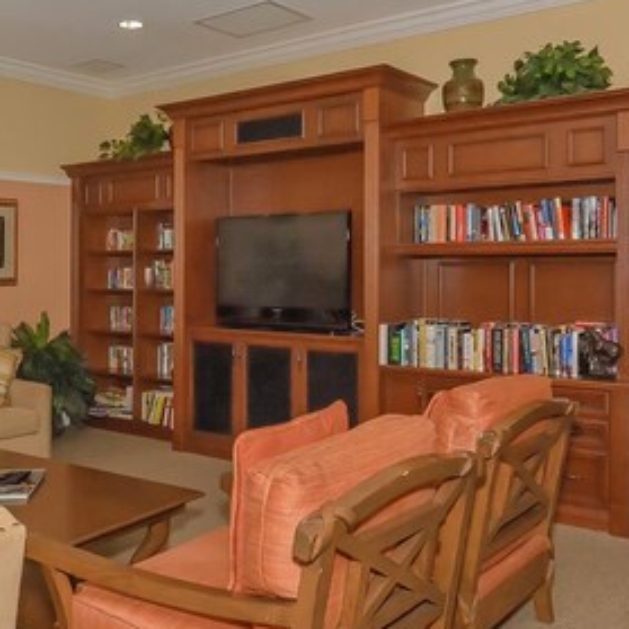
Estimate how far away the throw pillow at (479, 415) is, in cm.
255.1
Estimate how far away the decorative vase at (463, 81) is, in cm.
486.3
